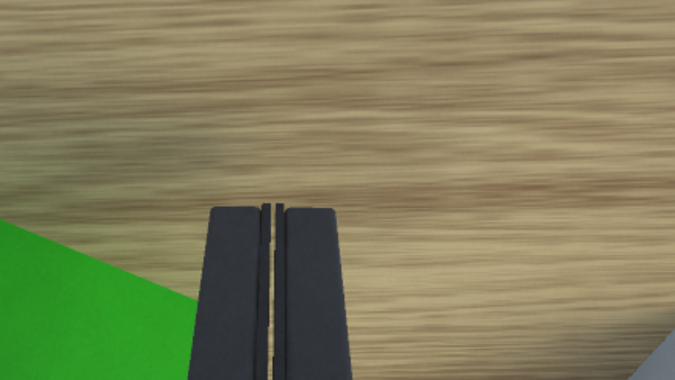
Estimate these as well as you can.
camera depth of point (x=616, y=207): 0.17 meters.
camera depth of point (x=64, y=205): 0.15 meters.
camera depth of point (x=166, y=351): 0.16 meters.
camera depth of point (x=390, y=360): 0.21 meters.
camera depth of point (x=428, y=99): 0.14 meters.
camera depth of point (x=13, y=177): 0.14 meters.
